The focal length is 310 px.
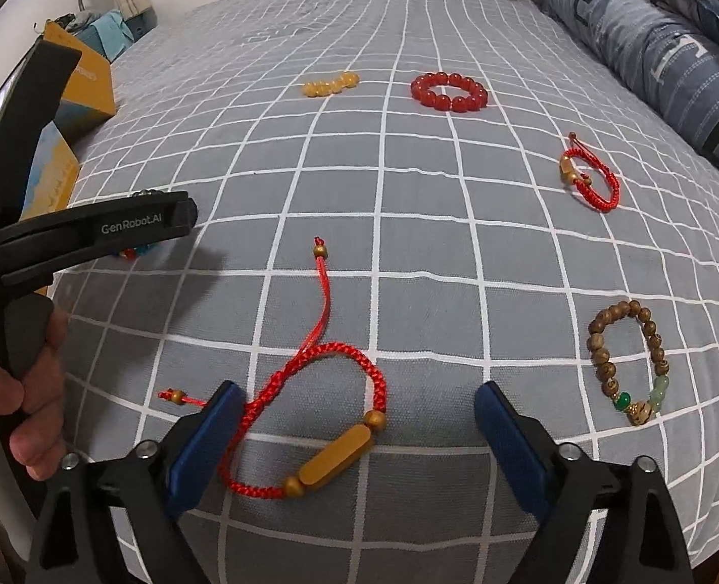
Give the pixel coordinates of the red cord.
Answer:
(379, 387)

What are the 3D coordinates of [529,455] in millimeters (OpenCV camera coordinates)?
(46, 44, 67)

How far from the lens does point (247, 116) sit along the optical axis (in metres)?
0.225

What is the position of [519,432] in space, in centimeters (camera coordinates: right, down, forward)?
(4.7, 4.1, 7.6)

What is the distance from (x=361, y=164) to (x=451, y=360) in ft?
0.410

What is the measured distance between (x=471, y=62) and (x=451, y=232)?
1.023 ft

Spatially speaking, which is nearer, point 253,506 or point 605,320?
point 253,506

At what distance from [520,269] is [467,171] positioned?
0.072 m

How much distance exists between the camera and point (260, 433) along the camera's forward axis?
4.12 inches

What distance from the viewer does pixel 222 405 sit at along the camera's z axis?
0.092 m

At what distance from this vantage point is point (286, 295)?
136mm

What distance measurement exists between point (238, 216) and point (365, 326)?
0.319 feet

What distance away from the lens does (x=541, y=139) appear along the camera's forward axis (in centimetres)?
19.3

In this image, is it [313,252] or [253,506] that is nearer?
[253,506]

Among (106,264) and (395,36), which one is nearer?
(106,264)

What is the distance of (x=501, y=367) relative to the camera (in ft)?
0.380

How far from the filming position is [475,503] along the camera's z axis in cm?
8.9

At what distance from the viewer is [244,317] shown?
0.434 ft
